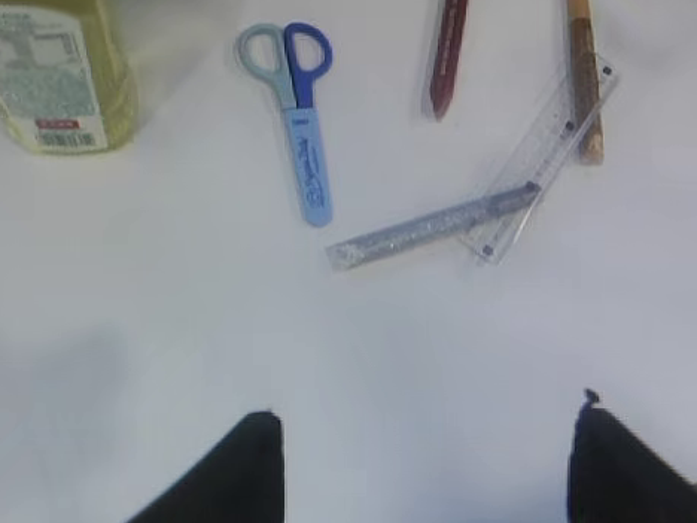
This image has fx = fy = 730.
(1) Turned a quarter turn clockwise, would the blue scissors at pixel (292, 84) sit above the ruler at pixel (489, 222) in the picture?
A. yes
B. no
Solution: A.
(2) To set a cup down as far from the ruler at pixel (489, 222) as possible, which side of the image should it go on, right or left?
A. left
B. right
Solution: A.
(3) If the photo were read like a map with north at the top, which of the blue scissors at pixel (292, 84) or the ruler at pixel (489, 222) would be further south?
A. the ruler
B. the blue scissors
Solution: A.
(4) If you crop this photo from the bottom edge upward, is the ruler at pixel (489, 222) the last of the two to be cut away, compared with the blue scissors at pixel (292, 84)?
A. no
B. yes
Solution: A.
